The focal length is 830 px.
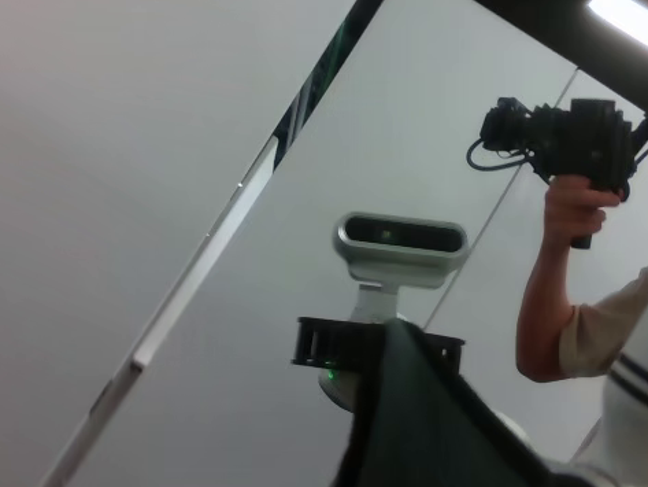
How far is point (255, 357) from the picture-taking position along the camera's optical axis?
4.966 ft

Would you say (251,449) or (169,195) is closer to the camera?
(169,195)

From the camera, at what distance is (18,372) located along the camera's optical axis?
36.61 inches

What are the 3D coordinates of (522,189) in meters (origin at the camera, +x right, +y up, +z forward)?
(0.372, 0.100, 1.560)

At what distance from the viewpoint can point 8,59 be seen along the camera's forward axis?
913mm

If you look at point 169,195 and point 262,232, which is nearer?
point 169,195

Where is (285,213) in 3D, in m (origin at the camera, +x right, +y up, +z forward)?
(-0.070, 0.055, 1.513)

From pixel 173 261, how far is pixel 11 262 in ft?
0.57

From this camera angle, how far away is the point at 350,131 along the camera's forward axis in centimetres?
153.7

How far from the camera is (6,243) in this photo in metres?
0.92

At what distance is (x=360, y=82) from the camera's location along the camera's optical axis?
5.063 ft

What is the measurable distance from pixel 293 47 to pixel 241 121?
4.15 inches

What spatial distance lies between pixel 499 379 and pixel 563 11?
2.77 metres

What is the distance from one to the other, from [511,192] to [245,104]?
2.440 feet

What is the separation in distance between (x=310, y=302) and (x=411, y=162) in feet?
1.06

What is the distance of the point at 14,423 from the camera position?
36.64 inches

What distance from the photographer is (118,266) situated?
0.94 meters

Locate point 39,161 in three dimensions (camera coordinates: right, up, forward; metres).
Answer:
(-0.313, 0.091, 0.923)

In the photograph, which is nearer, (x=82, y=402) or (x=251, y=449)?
(x=82, y=402)

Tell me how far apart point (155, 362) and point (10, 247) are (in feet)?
1.99

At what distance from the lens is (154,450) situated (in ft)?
4.89
